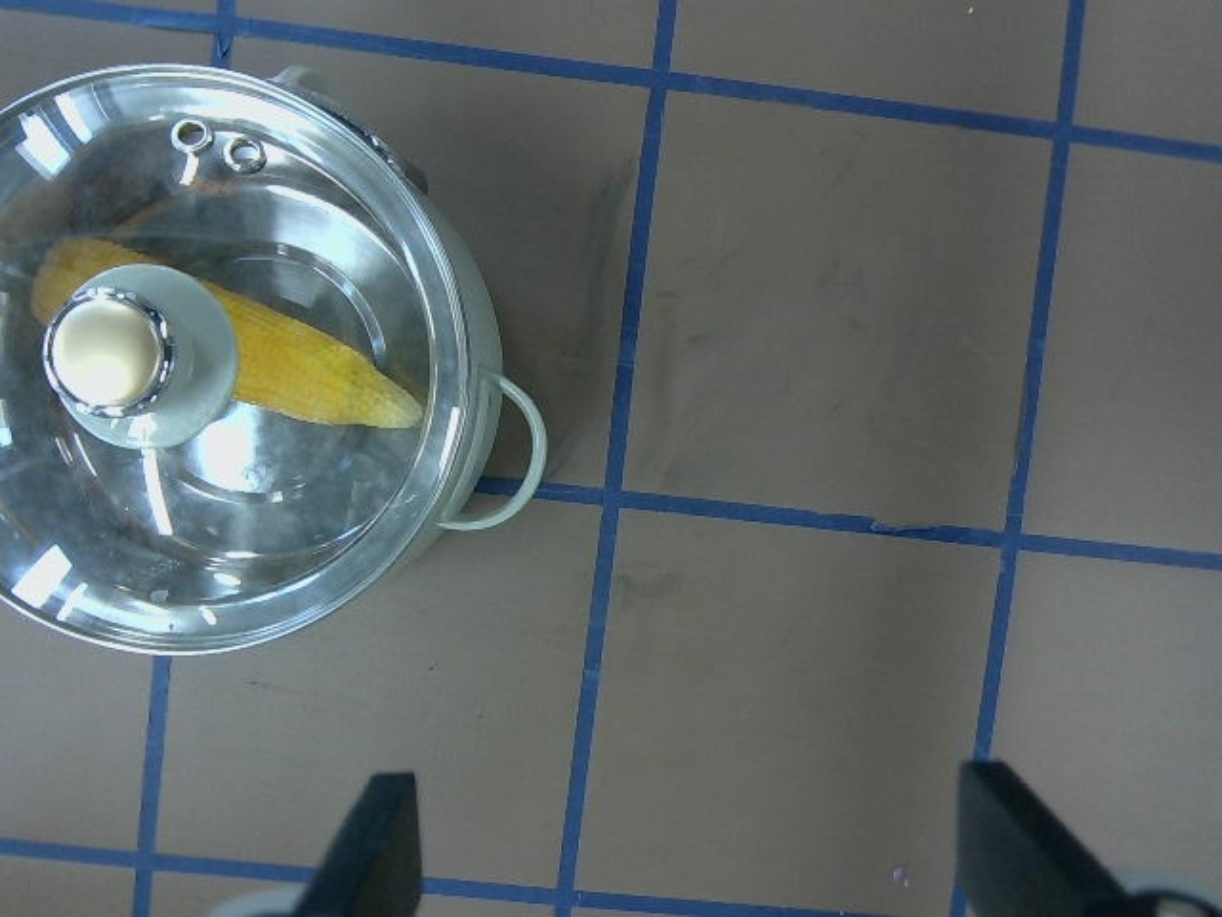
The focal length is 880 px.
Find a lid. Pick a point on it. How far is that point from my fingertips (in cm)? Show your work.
Where the fingertips would meet: pixel (682, 784), depth ≈ 16.0 cm
Lid: pixel (289, 499), depth ≈ 42.8 cm
Ahead = object depth - fingertip depth = 42.8 - 16.0 = 26.8 cm
Right of the fingertips ≈ -17.3 cm
Down from the fingertips ≈ -3.7 cm
Distance = √(ahead² + right² + down²) = √(26.8² + (-17.3)² + (-3.7)²) = 32.1 cm
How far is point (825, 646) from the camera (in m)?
0.522
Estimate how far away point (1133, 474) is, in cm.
52.4
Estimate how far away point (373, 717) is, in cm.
51.2
